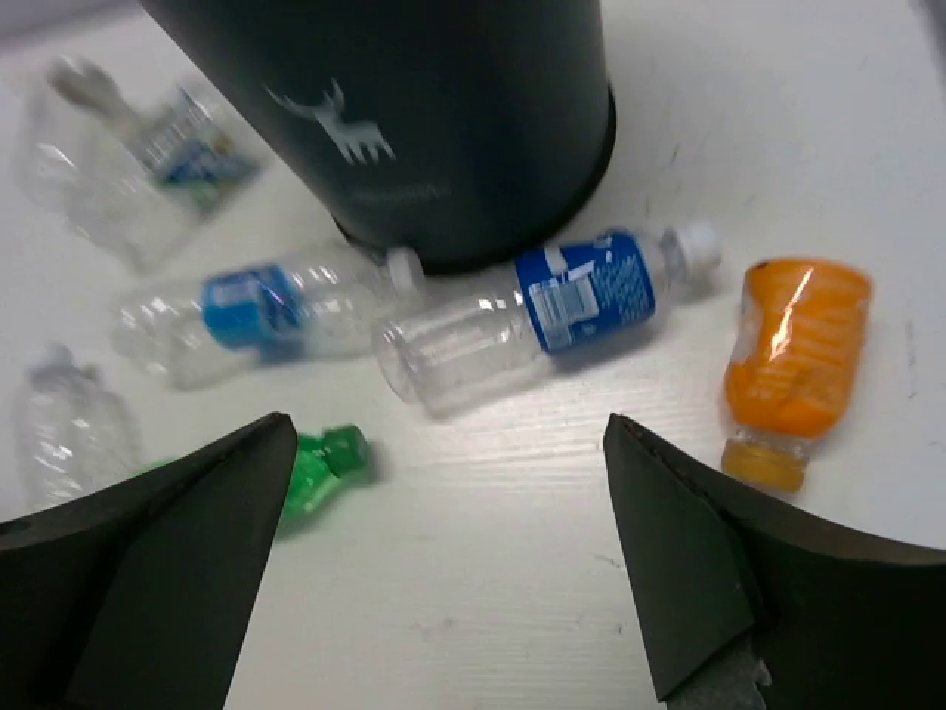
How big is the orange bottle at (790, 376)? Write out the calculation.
True size ≈ 11.5 cm
Endpoints: (769, 484), (814, 261)
Apparent size = √((814 - 769)² + (484 - 261)²) = 227 px
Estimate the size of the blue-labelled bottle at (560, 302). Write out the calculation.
True size ≈ 22.2 cm
Endpoints: (386, 377), (715, 236)
Apparent size = √((715 - 386)² + (377 - 236)²) = 358 px
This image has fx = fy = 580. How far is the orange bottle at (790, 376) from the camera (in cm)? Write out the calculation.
Depth = focal length × true size / apparent size = 580 × 11.5 / 227 = 29.4 cm
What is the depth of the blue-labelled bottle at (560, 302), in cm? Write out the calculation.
Depth = focal length × true size / apparent size = 580 × 22.2 / 358 = 36.0 cm
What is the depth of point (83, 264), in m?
0.521
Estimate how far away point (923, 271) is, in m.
0.332
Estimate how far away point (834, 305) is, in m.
0.282
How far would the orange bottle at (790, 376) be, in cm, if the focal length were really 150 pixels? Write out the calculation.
Depth = focal length × true size / apparent size = 150 × 11.5 / 227 = 7.6 cm
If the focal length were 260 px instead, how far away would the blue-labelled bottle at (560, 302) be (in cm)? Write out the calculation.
Depth = focal length × true size / apparent size = 260 × 22.2 / 358 = 16.1 cm
